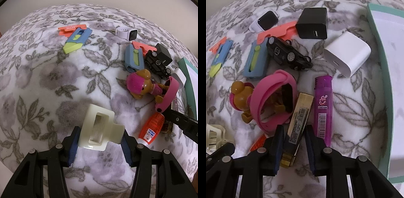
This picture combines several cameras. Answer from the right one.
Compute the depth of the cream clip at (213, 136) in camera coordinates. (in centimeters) Approx. 15 centimeters
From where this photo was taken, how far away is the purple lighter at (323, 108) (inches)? Approx. 5 inches
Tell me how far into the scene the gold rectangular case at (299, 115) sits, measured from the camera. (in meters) Approx. 0.11 meters
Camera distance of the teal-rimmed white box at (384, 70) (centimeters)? Approx. 10 centimeters
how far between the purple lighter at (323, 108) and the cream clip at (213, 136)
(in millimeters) Approx. 170 millimeters
